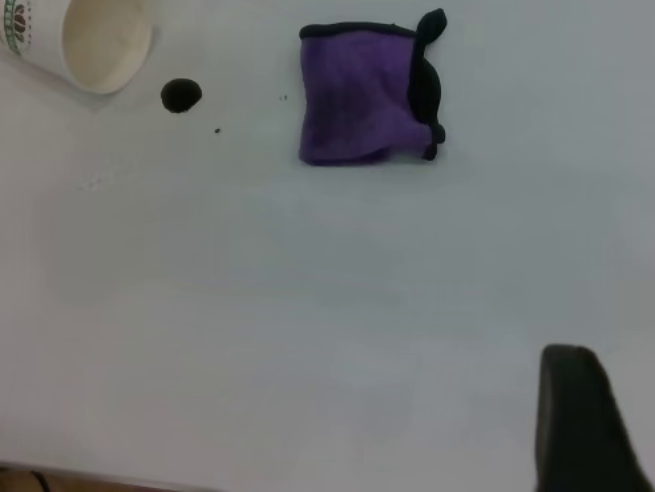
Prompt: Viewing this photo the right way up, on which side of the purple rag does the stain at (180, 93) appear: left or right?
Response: left

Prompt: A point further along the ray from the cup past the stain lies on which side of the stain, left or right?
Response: right

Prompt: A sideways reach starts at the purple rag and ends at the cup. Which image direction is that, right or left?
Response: left

